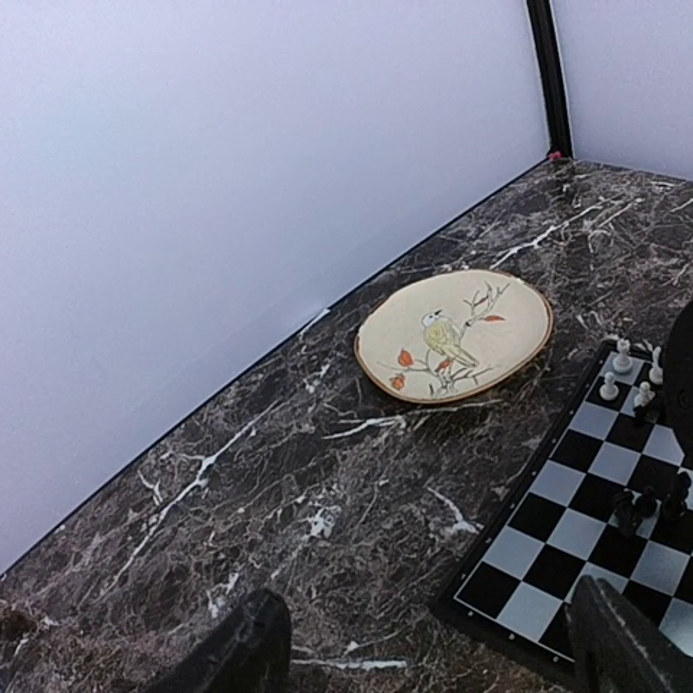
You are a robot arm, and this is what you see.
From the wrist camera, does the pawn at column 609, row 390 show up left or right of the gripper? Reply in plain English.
To line up with the pawn at column 609, row 390, the gripper must shift right.
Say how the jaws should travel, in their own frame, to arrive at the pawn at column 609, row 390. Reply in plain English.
The fingertips will meet the pawn at column 609, row 390 after a gripper-frame move of 152 mm to the right, 101 mm down and 277 mm forward.
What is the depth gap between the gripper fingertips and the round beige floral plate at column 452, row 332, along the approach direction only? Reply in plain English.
To be level with the round beige floral plate, the gripper must still advance 413 mm.
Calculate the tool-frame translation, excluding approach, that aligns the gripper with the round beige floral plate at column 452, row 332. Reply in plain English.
To line the gripper up with the round beige floral plate at column 452, row 332 in its own frame, it should move 29 mm to the right and 106 mm down.
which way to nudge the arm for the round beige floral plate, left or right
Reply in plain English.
The round beige floral plate lies to the gripper's right.
